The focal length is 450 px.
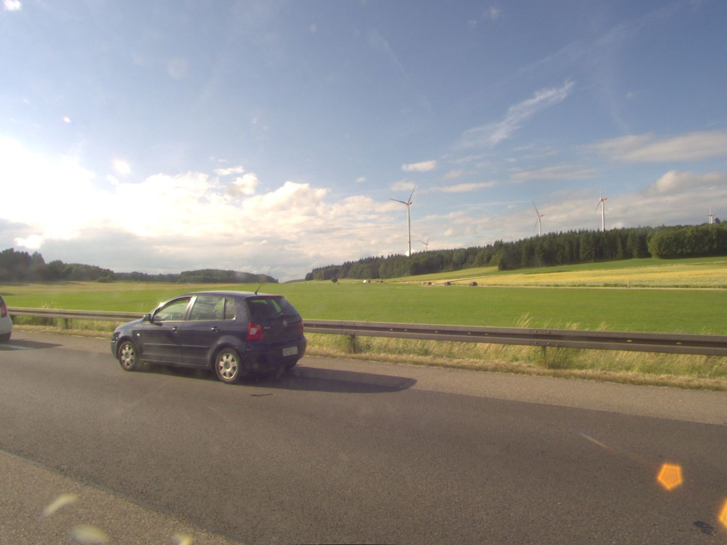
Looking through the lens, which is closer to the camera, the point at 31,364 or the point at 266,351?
the point at 266,351

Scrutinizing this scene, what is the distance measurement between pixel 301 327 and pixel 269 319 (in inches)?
30.5

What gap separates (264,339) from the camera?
6.89m

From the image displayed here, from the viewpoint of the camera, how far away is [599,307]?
47.5 m

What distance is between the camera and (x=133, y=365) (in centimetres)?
791

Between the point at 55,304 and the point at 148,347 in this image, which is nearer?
the point at 148,347

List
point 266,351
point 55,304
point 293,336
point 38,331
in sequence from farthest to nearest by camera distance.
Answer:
point 55,304 > point 38,331 > point 293,336 > point 266,351

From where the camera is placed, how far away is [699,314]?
37.4m

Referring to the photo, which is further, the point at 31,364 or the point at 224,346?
the point at 31,364

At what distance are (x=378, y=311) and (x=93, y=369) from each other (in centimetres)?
4305

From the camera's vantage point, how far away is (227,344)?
692cm

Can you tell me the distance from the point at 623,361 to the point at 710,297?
61735 mm

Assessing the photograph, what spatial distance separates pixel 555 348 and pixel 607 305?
50.3m

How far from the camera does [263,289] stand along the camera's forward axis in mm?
7677

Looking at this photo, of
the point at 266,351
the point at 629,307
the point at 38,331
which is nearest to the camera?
the point at 266,351

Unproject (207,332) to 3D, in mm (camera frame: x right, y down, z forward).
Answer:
(-2534, 937, 7110)

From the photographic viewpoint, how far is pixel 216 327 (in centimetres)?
711

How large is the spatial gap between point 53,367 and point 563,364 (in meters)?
9.48

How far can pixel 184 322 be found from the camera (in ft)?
24.1

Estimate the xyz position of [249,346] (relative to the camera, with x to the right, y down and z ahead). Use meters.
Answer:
(-1.76, 1.09, 6.78)

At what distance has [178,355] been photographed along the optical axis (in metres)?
7.37

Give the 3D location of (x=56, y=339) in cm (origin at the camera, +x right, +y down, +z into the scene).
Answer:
(-918, 192, 1292)

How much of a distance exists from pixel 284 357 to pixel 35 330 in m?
13.5
